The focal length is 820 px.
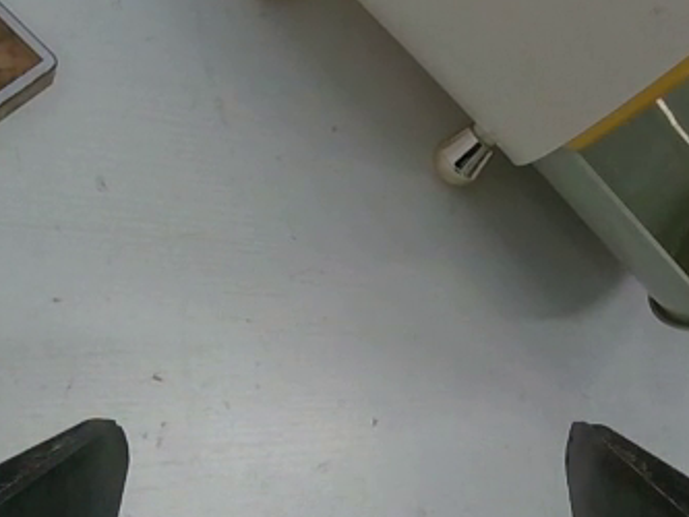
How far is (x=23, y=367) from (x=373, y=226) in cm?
16.4

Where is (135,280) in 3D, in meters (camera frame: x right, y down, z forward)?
(-0.082, 0.009, 0.324)

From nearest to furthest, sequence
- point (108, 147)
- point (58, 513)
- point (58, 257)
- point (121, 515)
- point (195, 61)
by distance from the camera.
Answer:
point (58, 513), point (121, 515), point (58, 257), point (108, 147), point (195, 61)

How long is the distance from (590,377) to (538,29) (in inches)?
7.71

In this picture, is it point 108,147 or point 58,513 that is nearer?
point 58,513

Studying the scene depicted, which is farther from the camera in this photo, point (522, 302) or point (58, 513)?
point (522, 302)

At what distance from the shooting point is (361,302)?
363 mm

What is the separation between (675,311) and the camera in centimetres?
35.0

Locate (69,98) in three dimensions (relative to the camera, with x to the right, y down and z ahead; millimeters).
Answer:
(-110, -63, 338)

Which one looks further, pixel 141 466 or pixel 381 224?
pixel 381 224

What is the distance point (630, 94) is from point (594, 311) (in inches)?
6.81

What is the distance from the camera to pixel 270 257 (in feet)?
1.155

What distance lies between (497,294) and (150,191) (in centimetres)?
17.1

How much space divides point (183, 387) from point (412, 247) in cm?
13.0

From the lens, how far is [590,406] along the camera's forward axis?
0.400 meters

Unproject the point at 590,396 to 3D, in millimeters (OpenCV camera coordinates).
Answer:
(125, 70, 402)

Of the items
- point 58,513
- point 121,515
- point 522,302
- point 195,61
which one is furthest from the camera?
point 522,302

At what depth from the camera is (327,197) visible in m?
0.374

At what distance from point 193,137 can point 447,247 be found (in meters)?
0.129

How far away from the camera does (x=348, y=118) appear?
1.292 feet

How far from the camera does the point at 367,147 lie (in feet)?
1.290

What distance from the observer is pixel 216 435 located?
316mm

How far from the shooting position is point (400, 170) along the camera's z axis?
397mm
